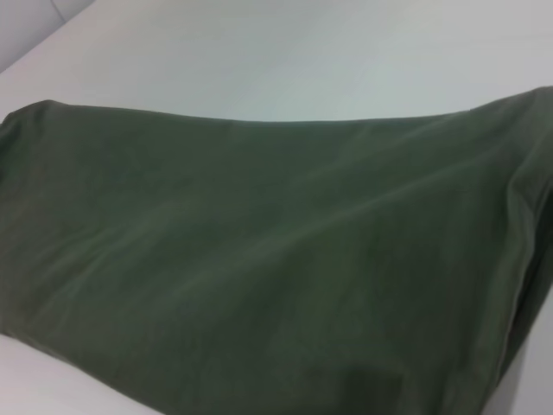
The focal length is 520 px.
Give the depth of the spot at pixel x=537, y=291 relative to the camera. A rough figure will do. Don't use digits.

twenty-three centimetres

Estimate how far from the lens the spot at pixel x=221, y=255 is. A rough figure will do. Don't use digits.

thirty-one centimetres

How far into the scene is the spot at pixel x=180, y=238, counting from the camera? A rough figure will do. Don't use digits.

thirty-four centimetres

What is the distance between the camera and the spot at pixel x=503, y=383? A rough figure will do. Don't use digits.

twenty centimetres

